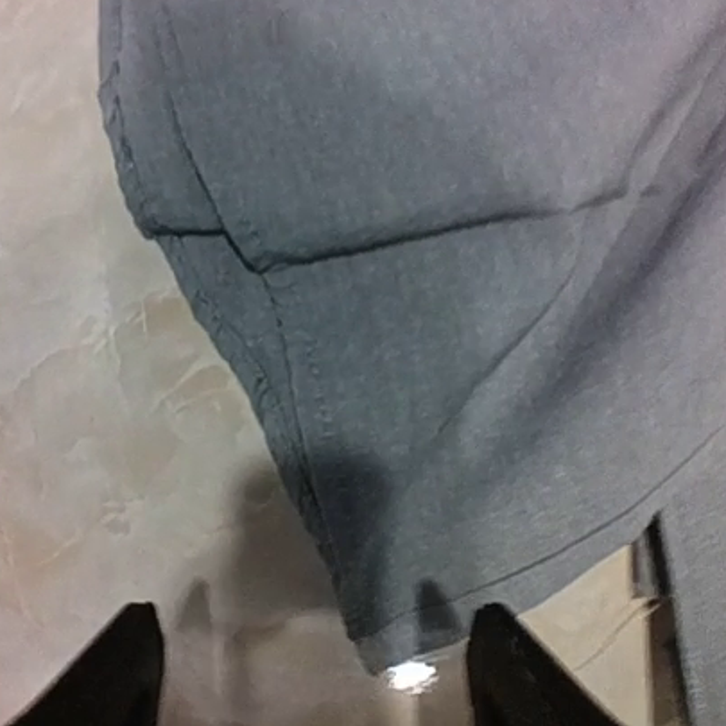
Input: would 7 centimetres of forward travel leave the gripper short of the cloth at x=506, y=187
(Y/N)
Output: Y
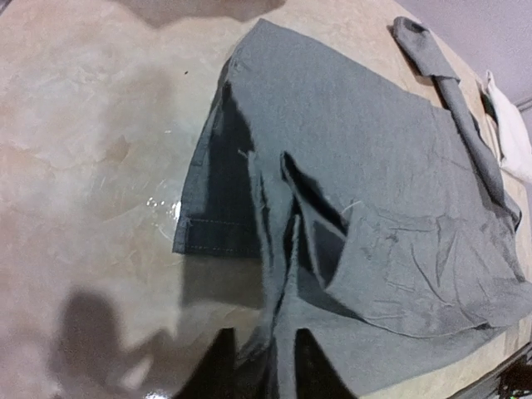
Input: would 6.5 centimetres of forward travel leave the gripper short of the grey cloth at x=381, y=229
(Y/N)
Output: Y
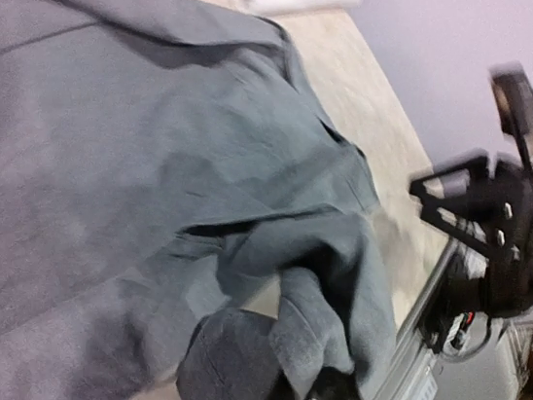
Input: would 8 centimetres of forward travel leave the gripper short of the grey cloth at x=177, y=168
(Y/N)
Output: Y
